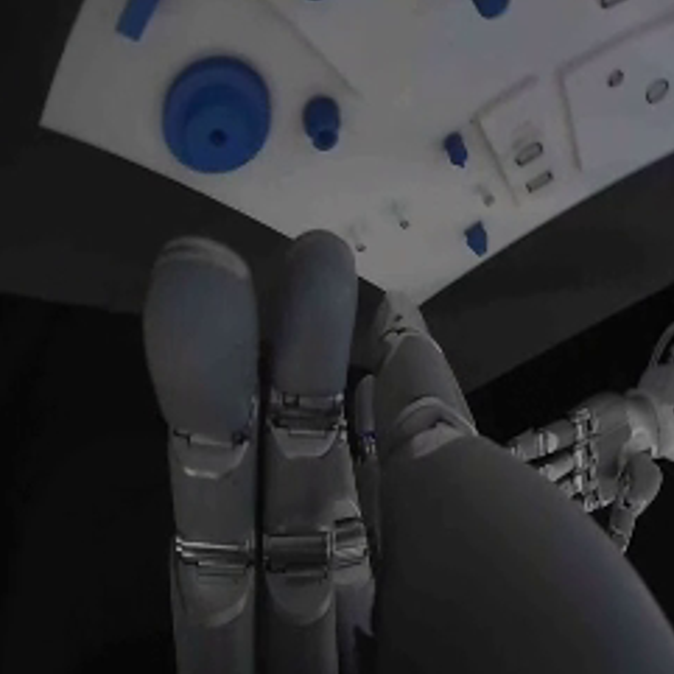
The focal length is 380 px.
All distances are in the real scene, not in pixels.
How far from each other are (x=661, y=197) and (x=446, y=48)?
340mm

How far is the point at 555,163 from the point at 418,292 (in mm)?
190

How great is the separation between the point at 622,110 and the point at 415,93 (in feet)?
0.562

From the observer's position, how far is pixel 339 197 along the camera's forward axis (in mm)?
291

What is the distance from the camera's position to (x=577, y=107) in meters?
0.232

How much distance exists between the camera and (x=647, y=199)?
338 millimetres

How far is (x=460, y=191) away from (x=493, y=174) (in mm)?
31

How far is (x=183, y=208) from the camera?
265 millimetres

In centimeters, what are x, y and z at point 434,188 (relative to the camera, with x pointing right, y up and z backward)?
(7.5, 10.1, -30.2)

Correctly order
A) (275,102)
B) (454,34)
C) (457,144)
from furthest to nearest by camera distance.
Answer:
(457,144) → (275,102) → (454,34)

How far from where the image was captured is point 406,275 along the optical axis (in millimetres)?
395

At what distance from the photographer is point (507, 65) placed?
0.705 feet

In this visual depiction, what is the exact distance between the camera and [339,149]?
256mm

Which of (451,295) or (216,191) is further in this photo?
(451,295)

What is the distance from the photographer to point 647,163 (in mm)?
285

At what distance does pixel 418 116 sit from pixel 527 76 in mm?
78

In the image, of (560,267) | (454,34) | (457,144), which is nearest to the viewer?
(454,34)

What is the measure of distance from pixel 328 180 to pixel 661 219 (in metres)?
0.433

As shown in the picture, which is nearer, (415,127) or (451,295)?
(415,127)

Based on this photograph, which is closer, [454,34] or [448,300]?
[454,34]

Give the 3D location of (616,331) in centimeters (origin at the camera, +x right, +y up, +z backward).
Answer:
(95.2, 6.4, -106.0)

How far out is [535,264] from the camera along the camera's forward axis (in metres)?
0.428

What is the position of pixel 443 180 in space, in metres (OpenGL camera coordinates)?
(0.080, 0.105, -0.294)
